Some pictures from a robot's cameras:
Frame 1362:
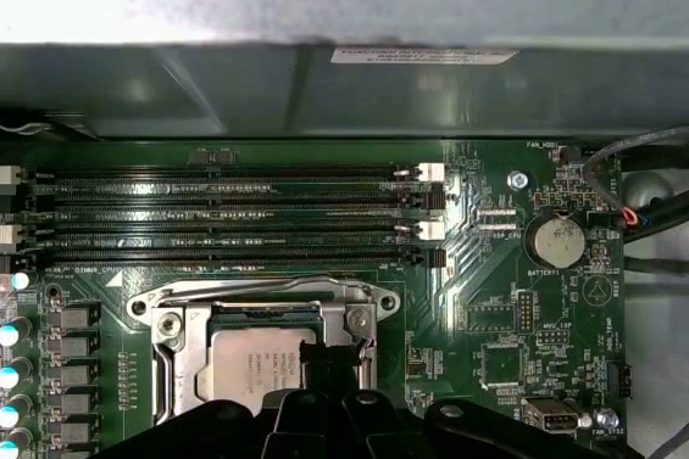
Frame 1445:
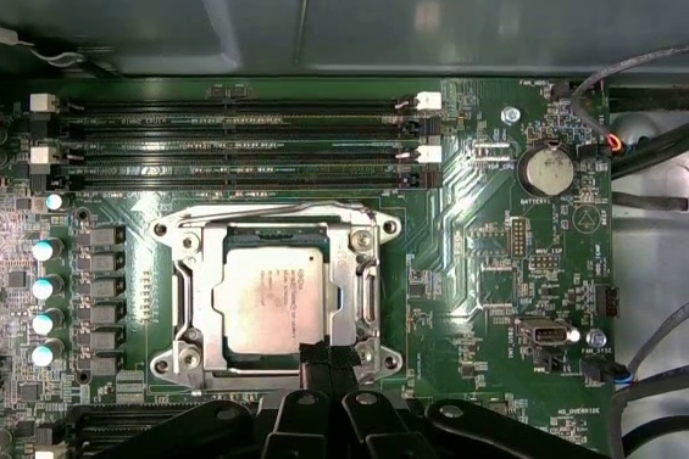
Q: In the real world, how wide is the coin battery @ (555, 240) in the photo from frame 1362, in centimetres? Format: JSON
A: {"estimate_cm": 2.3}
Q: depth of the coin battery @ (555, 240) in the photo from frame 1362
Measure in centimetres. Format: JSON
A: {"estimate_cm": 18.3}
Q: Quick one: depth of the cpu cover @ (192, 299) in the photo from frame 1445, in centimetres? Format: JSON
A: {"estimate_cm": 19.3}
